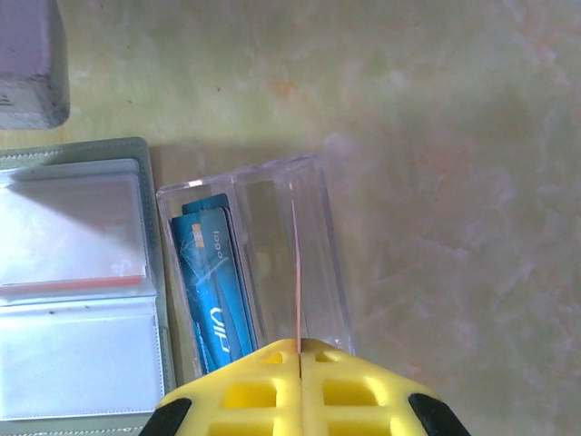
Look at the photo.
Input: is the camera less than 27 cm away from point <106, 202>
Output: yes
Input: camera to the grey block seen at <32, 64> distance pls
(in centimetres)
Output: 8.7 cm from the camera.
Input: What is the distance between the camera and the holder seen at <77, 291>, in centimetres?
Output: It's 18.4 cm away.
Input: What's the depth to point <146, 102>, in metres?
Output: Maybe 0.185 m.
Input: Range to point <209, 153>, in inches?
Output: Around 7.3 in.
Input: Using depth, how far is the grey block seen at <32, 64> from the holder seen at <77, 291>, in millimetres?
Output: About 132 mm apart.
